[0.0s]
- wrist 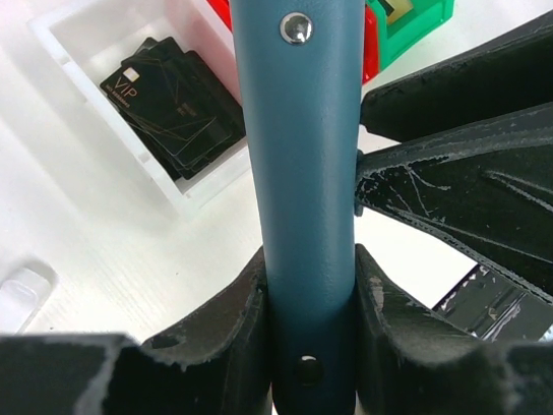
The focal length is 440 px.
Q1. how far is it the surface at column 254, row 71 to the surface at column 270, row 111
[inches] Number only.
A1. 0.4

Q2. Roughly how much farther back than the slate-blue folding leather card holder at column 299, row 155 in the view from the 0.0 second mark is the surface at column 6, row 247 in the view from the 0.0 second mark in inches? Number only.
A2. 11.2

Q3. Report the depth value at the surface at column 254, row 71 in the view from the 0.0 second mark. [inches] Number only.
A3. 3.6

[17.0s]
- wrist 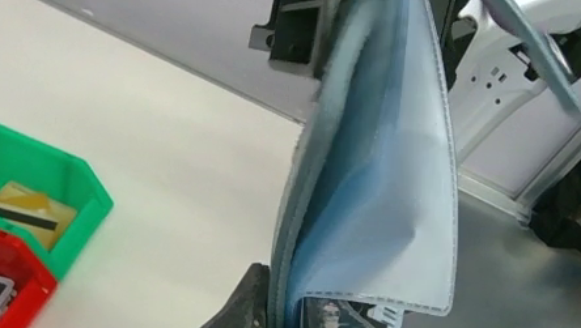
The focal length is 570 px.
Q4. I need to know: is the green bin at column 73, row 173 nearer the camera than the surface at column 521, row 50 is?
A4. No

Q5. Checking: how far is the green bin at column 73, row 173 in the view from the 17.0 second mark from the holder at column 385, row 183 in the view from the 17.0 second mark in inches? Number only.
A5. 22.2

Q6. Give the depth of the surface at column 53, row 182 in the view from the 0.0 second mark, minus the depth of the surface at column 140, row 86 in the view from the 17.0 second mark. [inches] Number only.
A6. -18.2

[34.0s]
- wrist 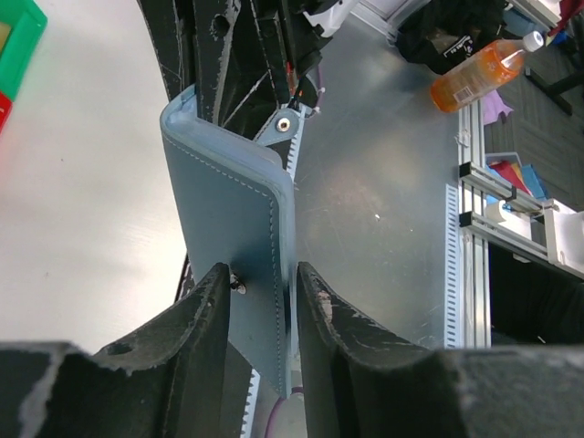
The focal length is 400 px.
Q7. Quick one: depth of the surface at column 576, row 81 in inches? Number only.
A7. 134.5

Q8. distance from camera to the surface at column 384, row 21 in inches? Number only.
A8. 33.4

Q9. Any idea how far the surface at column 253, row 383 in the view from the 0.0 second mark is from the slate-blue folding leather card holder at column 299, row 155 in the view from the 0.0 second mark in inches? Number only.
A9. 1.8

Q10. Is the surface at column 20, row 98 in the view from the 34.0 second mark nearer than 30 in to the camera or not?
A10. Yes

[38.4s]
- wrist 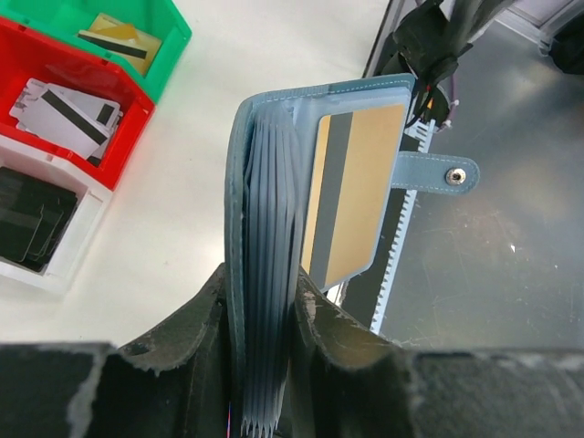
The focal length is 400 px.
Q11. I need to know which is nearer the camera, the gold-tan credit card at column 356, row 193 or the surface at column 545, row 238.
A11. gold-tan credit card at column 356, row 193

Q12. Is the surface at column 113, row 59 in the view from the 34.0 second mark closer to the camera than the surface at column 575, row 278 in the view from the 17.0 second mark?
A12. Yes

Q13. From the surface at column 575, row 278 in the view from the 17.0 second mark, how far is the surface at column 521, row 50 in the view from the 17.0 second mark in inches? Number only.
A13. 19.9

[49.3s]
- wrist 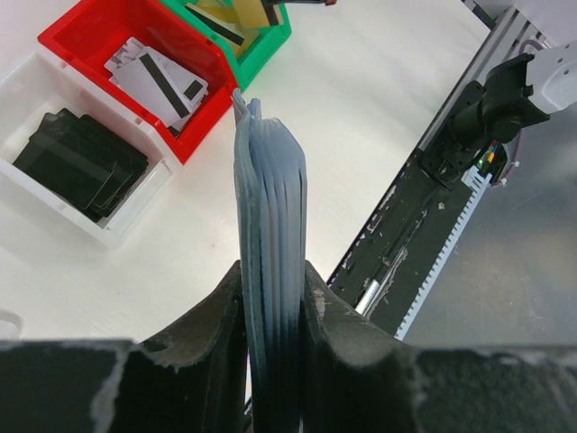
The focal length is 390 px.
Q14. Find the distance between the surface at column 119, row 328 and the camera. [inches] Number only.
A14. 16.4

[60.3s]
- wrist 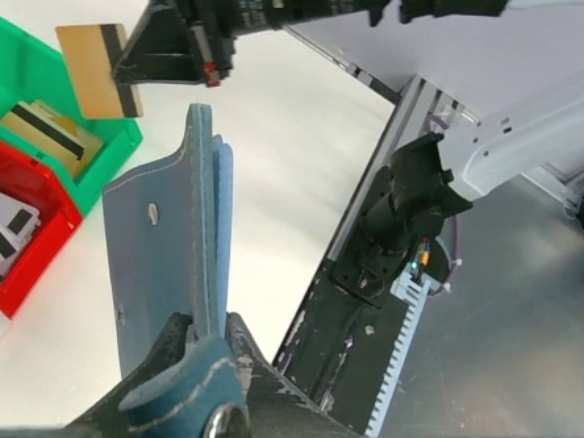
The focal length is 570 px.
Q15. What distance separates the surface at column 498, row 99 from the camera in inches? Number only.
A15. 34.8

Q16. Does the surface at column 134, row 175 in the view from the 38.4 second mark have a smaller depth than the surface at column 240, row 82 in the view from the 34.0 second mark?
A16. No

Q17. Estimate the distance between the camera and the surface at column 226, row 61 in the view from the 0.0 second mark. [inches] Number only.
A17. 14.8

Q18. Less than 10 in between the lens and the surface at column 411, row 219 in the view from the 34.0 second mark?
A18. No

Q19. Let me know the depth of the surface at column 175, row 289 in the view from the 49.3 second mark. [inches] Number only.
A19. 17.4

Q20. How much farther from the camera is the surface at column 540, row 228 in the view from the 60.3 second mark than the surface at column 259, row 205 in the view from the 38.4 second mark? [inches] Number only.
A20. 29.6

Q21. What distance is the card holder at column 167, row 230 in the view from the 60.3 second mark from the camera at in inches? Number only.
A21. 5.8

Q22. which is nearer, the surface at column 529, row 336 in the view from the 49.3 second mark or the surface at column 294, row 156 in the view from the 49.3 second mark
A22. surface at column 294, row 156 in the view from the 49.3 second mark

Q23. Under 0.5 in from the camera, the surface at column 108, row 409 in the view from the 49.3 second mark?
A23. No

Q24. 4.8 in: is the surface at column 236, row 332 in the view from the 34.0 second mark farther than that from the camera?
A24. Yes

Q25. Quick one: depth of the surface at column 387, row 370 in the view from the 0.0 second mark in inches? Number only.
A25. 2.4

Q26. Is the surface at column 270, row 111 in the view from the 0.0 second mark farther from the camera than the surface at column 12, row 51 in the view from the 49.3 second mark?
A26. No

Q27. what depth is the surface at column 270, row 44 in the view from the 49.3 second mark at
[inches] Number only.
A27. 19.8

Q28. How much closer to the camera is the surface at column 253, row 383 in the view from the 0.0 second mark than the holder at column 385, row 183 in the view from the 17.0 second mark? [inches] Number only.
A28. 1.6

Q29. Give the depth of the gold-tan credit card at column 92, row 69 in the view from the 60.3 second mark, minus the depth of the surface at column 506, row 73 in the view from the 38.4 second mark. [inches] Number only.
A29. -10.7

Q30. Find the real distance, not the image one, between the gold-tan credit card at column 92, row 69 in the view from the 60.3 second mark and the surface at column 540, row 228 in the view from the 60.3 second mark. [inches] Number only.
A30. 26.2

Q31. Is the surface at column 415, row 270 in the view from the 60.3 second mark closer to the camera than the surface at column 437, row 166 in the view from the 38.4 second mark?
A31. No

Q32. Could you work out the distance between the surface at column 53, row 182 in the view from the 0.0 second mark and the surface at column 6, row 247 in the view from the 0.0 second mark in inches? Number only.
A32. 2.5

